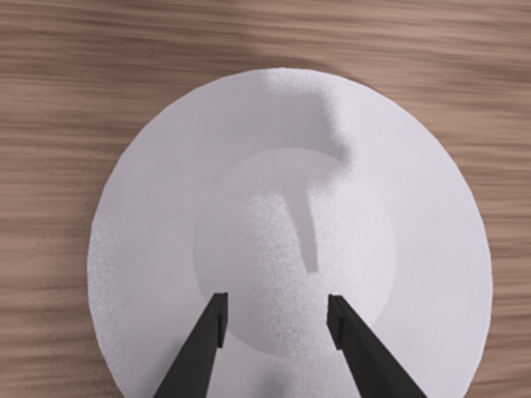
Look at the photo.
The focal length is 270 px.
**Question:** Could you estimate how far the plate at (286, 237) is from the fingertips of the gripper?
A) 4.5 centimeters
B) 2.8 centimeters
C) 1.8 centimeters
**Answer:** A

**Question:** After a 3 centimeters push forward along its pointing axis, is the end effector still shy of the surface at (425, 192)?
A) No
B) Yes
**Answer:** B

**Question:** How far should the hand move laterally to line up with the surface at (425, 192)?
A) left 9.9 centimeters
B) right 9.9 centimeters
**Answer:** B

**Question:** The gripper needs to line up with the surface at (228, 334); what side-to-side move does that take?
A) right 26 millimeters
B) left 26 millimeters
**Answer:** B

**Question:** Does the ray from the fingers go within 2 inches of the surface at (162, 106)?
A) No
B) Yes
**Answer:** A

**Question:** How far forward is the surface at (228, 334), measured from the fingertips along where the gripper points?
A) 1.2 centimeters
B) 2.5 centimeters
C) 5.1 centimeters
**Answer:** A

